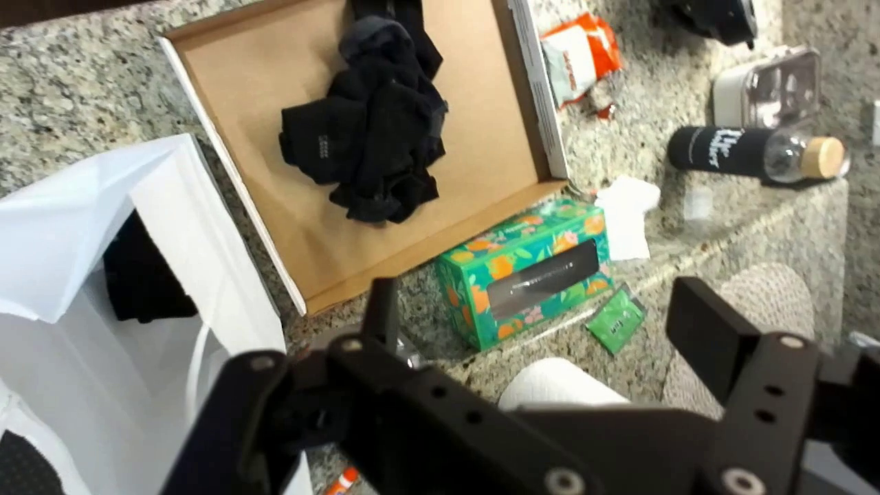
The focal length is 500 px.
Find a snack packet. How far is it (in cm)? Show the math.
Location: (581, 52)
Opposite edges: (548, 73), (615, 41)
Span in the image = sqrt((615 - 548)^2 + (73 - 41)^2) = 74 px
Actual span ≈ 9.4 cm
Depth = focal length * actual span / span in the image = 500 * 9.4 / 74 = 63.5 cm
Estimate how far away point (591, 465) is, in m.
0.08
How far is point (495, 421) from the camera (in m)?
0.09
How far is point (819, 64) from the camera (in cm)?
83.7
